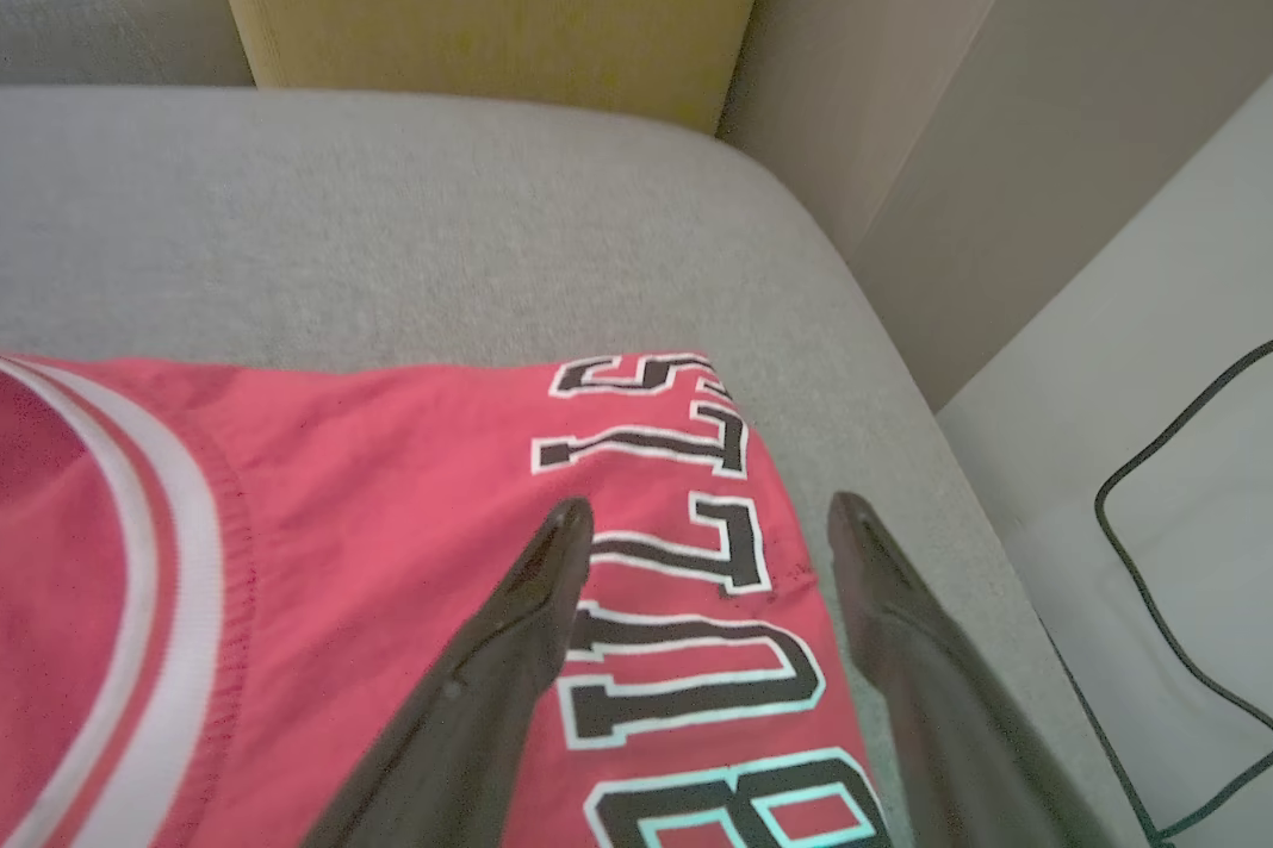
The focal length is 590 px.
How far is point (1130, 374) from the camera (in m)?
0.410
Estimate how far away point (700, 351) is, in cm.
22.6
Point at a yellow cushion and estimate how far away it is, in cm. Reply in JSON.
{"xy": [628, 51], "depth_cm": 35.3}
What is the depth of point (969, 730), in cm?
6.5
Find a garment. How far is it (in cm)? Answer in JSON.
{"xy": [230, 534], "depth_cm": 13.1}
